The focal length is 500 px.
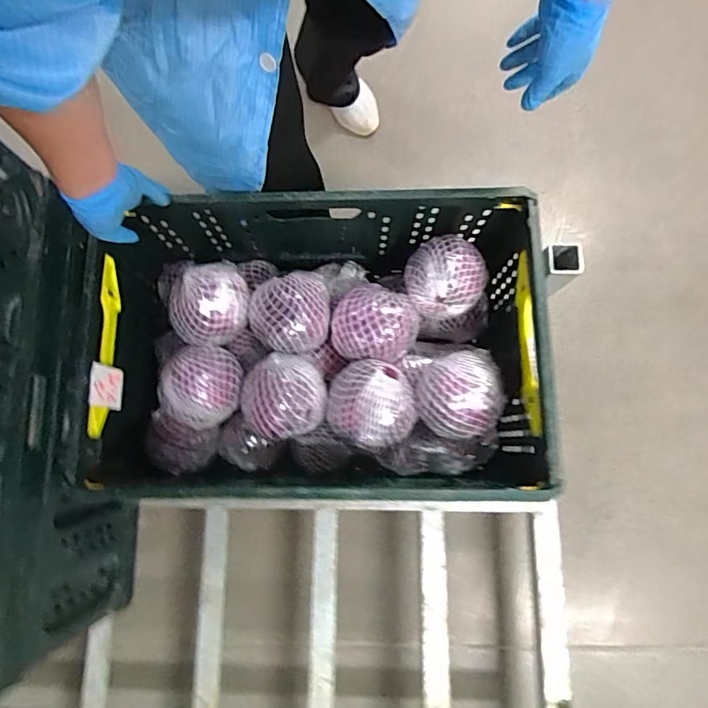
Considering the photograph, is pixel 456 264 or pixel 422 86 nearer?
pixel 456 264

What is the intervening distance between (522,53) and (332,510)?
72.4 cm

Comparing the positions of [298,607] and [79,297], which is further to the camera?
[298,607]

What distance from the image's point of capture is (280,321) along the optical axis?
28.75 inches

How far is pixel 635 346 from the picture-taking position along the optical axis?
3.578 ft

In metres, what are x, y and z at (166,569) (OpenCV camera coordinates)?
(-0.376, 0.427, 1.000)

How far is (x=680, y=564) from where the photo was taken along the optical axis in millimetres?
1032

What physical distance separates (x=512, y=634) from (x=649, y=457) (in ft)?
1.477

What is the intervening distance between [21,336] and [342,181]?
82.1 cm

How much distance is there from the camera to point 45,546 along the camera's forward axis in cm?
61.8

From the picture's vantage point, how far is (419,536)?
0.903 m

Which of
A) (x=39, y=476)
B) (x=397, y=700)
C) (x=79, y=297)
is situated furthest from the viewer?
(x=397, y=700)

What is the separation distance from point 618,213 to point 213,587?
1.139 metres

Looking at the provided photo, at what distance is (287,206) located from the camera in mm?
686

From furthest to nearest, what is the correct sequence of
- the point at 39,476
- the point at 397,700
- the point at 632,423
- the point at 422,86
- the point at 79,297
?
the point at 422,86
the point at 632,423
the point at 397,700
the point at 79,297
the point at 39,476

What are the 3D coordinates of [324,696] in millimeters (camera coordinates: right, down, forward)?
(-50, 553, 830)

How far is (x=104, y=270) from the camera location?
68.3 centimetres

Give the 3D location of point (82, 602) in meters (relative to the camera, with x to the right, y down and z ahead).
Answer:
(-0.397, 0.360, 0.727)

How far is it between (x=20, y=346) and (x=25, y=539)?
226 mm

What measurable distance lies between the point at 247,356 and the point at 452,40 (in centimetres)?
97.9

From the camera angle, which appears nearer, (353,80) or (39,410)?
(39,410)

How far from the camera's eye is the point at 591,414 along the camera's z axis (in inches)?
42.55

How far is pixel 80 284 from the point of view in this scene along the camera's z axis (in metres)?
0.664
